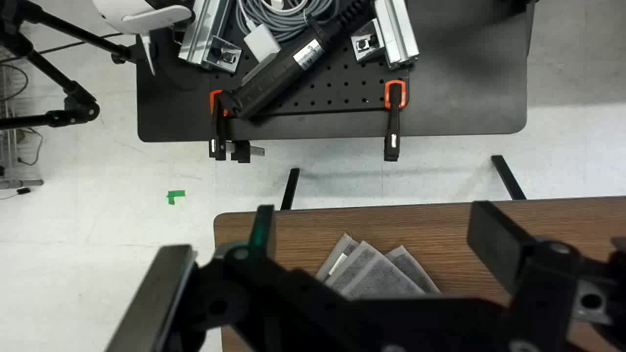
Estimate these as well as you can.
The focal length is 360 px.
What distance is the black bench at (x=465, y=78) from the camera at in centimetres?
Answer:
51.5
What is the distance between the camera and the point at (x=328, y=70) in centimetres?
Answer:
54.5
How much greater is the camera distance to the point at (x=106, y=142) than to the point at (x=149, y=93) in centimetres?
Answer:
88.3
